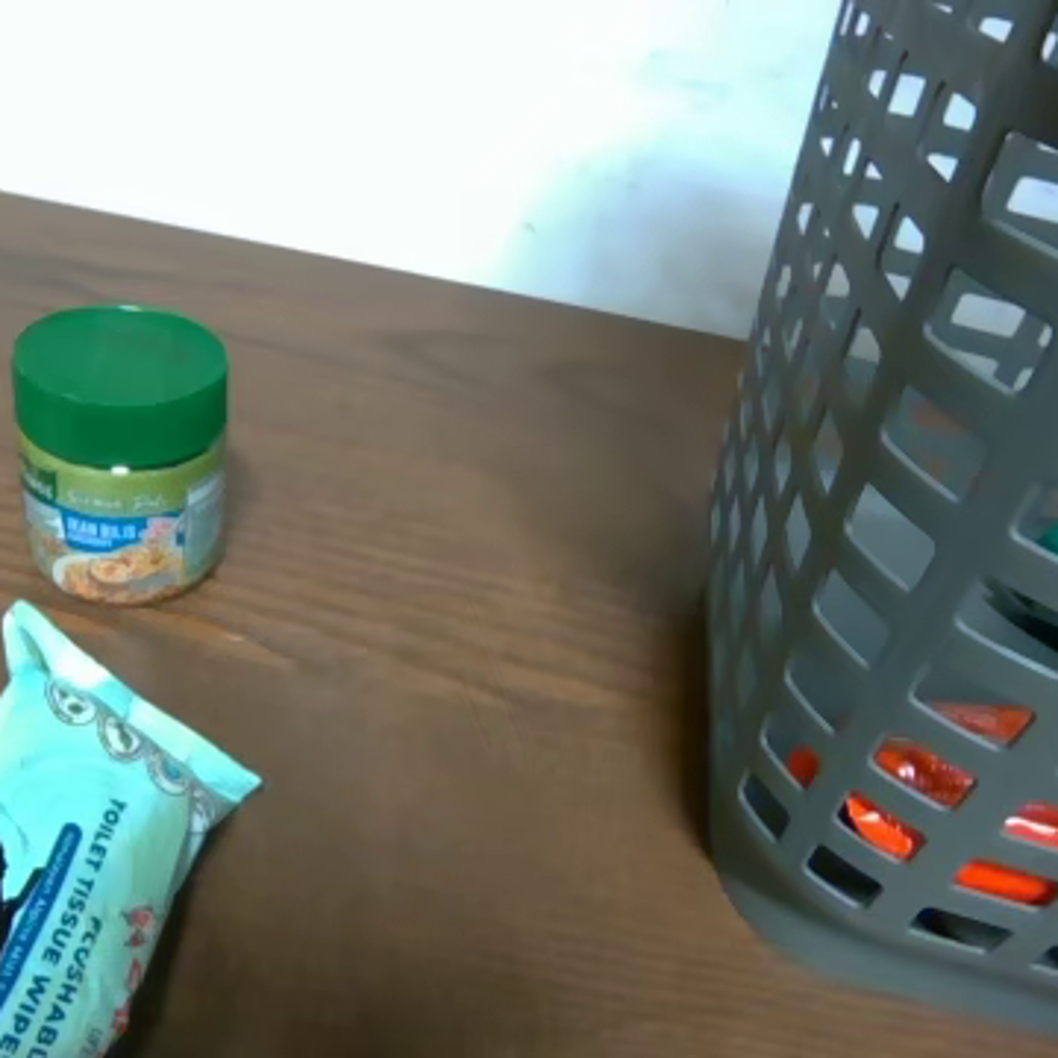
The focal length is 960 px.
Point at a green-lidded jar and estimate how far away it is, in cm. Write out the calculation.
Position in the image: (119, 365)
Endpoints: (120, 307), (120, 603)
Apparent span = 603 - 307 = 296 px
Physical span ≈ 10.0 cm
Distance = focal length · physical span / apparent span = 960 · 10.0 / 296 = 32.4 cm
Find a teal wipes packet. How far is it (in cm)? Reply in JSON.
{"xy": [104, 789], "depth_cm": 22.4}
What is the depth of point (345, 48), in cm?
52.9
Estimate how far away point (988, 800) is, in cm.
21.4
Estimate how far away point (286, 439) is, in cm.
43.4
